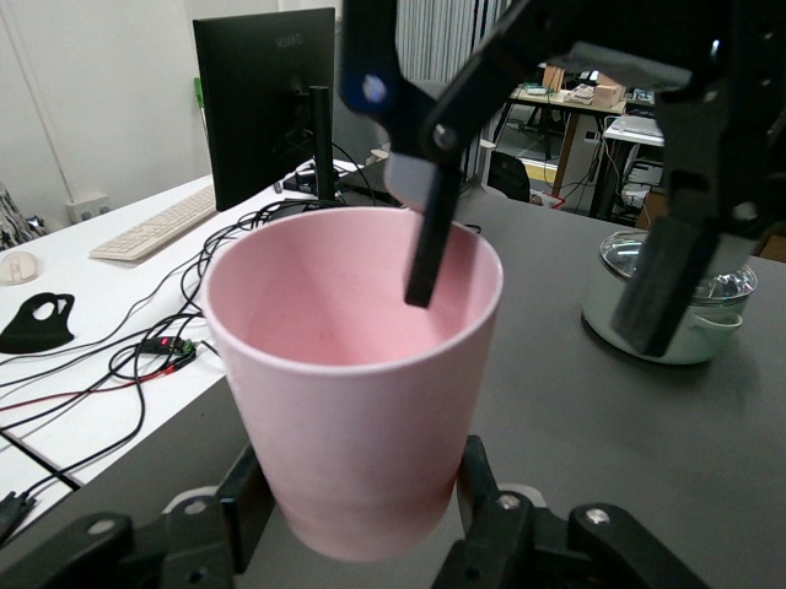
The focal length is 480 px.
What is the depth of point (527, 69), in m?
0.116
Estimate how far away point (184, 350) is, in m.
0.774
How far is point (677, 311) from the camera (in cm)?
16.8
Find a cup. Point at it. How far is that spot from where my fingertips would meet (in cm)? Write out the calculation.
Where the fingertips would meet: at (366, 479), depth ~ 16.4 cm
Cup: at (356, 394), depth ~ 8.2 cm
Ahead = object depth - fingertip depth = 8.2 - 16.4 = -8.2 cm
Right of the fingertips ~ 0.3 cm
Down from the fingertips ~ -4.6 cm
Distance = sqrt(ahead**2 + right**2 + down**2) = sqrt((-8.2)**2 + 0.3**2 + (-4.6)**2) = 9.4 cm
